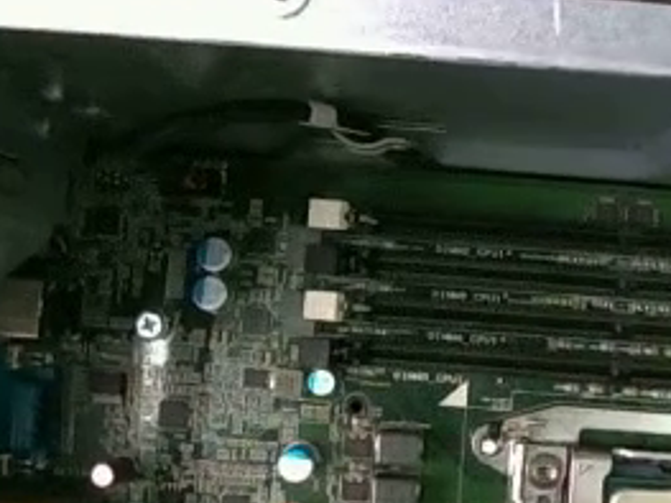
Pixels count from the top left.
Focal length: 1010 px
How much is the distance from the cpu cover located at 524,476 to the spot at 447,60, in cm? Approximately 15.8 cm.
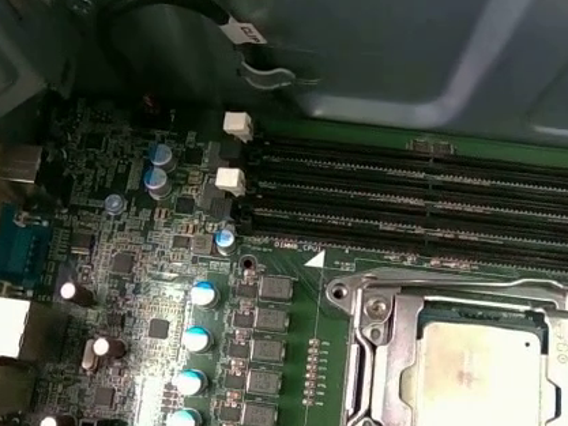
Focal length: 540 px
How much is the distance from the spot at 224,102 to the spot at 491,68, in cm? Approximately 9.2 cm.
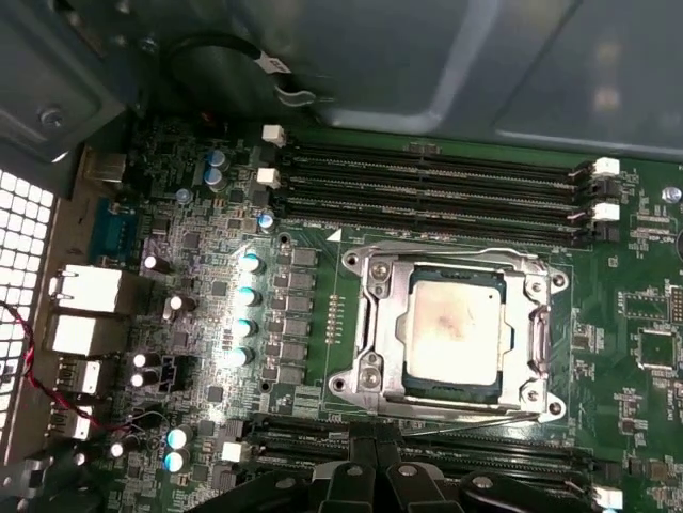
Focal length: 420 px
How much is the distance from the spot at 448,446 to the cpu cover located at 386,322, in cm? Approximately 5.8 cm.
